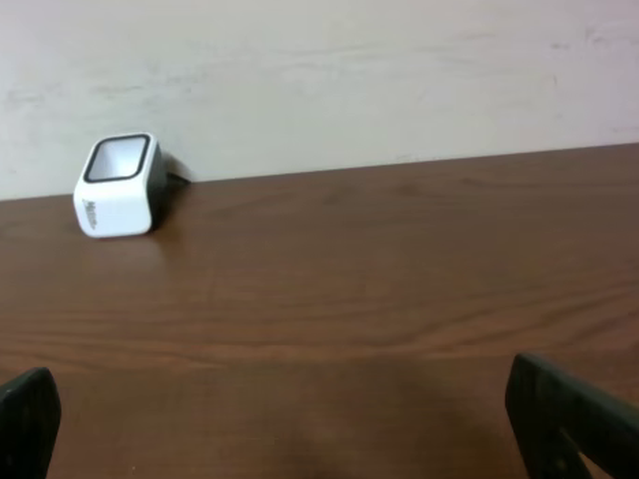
Tell me whether the jaws would still fall short of the white cube scanner once pushed 0.3 metres along their axis. True or false?
true
Should the hand be moved left or right to match up with the white cube scanner? Answer in a sentence.
The answer is left.
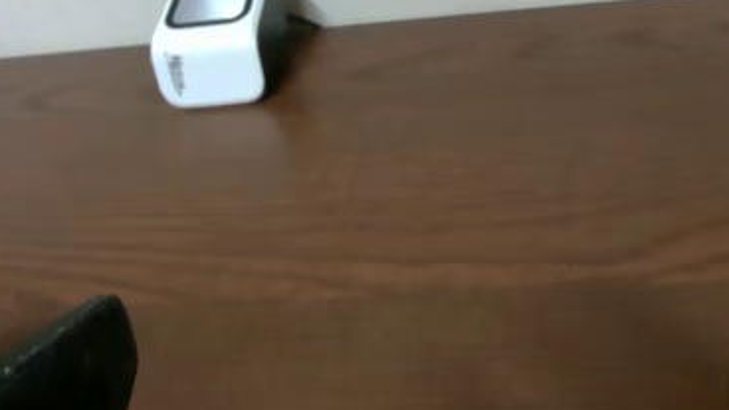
Tell me whether the jaws would still fall short of the white cube scanner once pushed 0.7 metres along their axis. True or false?
false
Should the hand be moved left or right to match up with the white cube scanner? Answer in a sentence.
The answer is left.
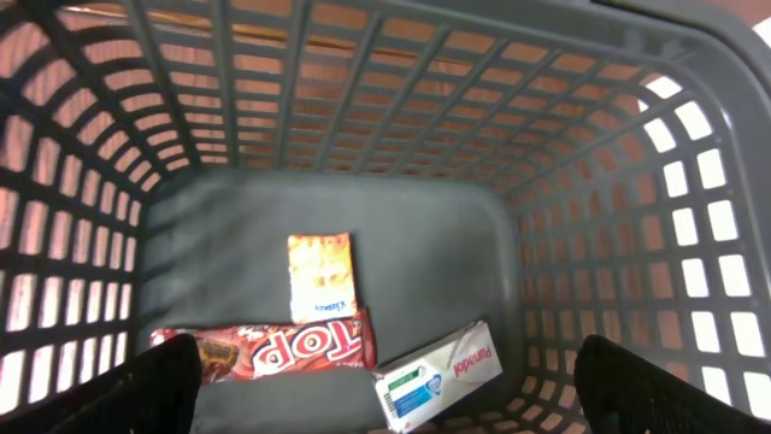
Tell me whether the jaws would still fall short of the white carton at <435, 375> once pushed 0.11 metres along their axis. True or false?
true
Should the hand be moved left or right to match up with the white carton at <435, 375>? Answer in a sentence.
The answer is right.
